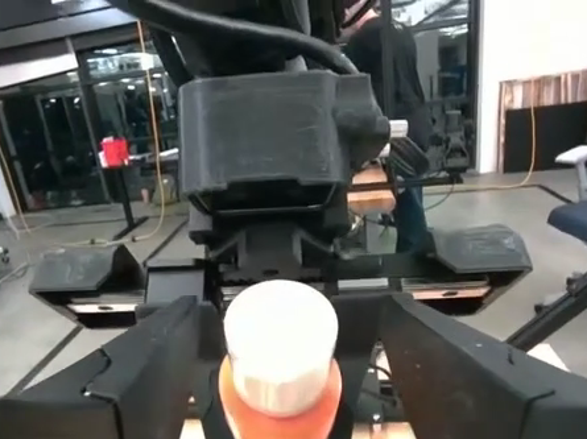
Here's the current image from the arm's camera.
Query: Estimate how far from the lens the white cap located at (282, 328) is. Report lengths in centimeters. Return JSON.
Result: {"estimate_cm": 9.7}
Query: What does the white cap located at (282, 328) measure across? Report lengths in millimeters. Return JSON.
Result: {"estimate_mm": 23}
